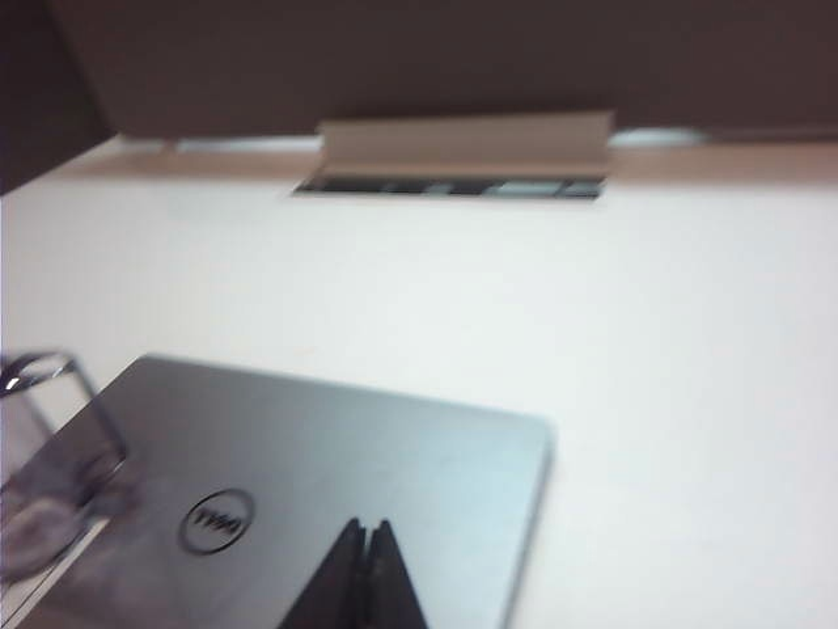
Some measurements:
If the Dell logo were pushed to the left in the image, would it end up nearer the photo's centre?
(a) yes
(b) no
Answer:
(b) no
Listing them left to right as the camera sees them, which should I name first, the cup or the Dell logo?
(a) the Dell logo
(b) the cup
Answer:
(b) the cup
